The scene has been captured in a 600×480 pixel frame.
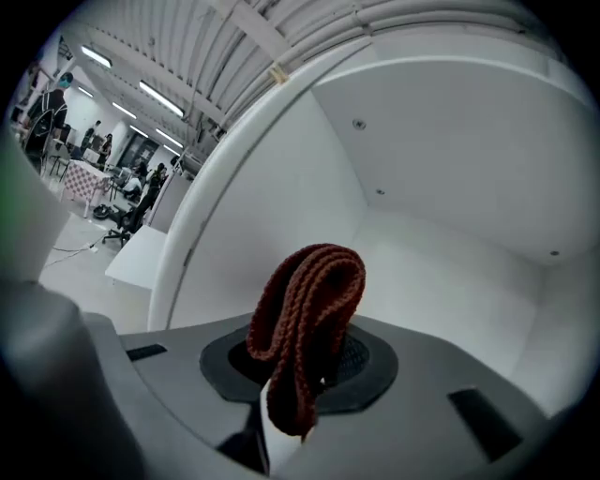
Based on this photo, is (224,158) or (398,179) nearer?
(224,158)

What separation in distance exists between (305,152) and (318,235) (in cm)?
10.2

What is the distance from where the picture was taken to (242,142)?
0.301 feet

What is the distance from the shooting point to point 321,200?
0.171 m

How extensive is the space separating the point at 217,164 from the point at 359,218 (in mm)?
242

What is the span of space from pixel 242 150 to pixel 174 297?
0.422 ft

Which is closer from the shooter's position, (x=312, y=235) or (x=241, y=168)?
(x=241, y=168)

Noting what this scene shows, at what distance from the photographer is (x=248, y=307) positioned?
0.140m

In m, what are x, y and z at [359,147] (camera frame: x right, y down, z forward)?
(0.082, -0.129, 0.174)

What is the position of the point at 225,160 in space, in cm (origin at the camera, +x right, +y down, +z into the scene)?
(-5.6, -5.7, 8.9)

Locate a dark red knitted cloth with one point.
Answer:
[309,315]

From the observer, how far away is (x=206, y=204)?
0.293 feet

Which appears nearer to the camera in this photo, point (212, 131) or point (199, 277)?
point (199, 277)

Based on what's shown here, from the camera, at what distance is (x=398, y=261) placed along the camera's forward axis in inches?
8.49

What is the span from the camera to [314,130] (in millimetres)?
131

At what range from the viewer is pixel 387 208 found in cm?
25.3

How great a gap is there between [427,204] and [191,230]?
30.8 centimetres

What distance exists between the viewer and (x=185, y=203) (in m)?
0.083
